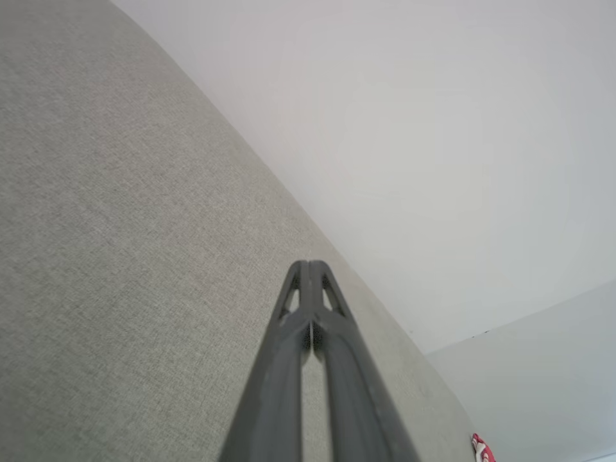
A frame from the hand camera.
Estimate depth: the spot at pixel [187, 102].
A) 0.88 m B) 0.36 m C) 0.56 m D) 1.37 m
B

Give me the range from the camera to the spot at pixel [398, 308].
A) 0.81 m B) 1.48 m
A

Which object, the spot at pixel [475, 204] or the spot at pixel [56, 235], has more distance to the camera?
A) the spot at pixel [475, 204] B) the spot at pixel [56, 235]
A

